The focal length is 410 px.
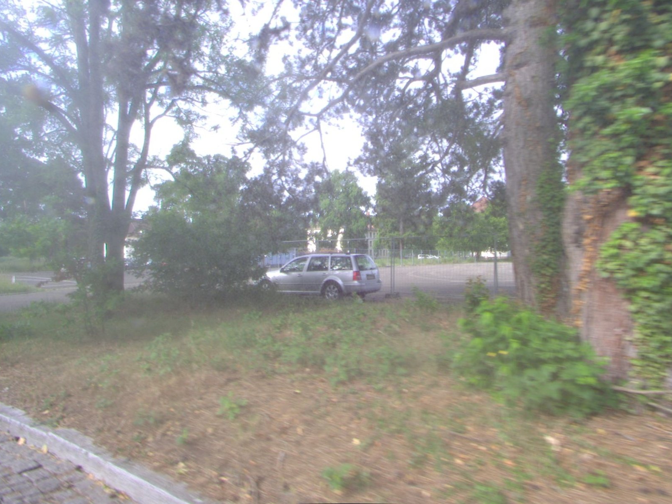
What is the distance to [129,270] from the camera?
949 cm

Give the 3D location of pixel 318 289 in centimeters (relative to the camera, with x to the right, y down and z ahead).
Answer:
(-51, 108, 1237)

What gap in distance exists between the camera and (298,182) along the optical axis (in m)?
9.95

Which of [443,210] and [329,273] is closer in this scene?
[329,273]

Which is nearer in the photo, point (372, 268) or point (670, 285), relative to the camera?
point (670, 285)

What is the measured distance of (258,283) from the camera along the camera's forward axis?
10.9 metres

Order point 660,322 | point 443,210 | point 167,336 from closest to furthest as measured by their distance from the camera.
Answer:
point 660,322, point 167,336, point 443,210

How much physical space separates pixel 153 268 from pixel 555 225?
7.95 metres

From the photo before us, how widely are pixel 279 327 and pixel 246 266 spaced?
3446 mm

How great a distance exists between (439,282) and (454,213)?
8.63 m

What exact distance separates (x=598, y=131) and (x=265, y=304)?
8464mm

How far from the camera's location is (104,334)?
6847 millimetres

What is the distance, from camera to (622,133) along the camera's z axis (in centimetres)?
274

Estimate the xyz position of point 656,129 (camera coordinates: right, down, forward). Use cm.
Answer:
(214, -78, 272)

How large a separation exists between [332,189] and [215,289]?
12.4 feet

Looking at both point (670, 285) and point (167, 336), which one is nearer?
point (670, 285)

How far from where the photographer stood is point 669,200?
2.67 m

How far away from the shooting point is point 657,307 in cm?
273

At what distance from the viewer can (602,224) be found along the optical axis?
2.97 metres

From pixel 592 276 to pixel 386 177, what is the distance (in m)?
8.35

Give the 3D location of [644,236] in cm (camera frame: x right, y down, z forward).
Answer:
(212, -10, 279)

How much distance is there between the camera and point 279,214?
1099cm

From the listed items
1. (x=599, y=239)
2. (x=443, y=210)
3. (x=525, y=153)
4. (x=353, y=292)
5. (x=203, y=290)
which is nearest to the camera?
(x=599, y=239)
